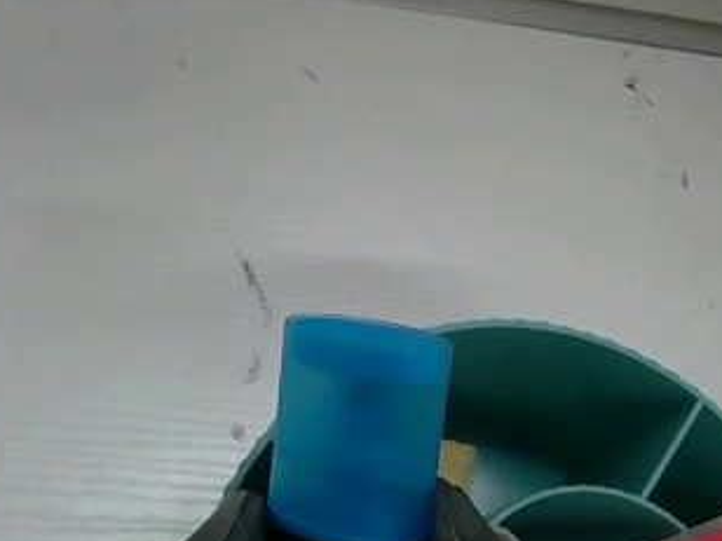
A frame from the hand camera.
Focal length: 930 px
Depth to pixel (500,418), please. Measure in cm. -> 26.1 centimeters
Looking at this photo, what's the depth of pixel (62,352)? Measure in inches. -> 11.2 inches
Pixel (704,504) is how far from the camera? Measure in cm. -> 22.5 centimeters
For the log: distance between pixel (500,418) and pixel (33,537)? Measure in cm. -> 13.7 centimeters
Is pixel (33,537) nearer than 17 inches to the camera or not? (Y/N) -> Y
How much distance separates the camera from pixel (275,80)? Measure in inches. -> 13.5 inches
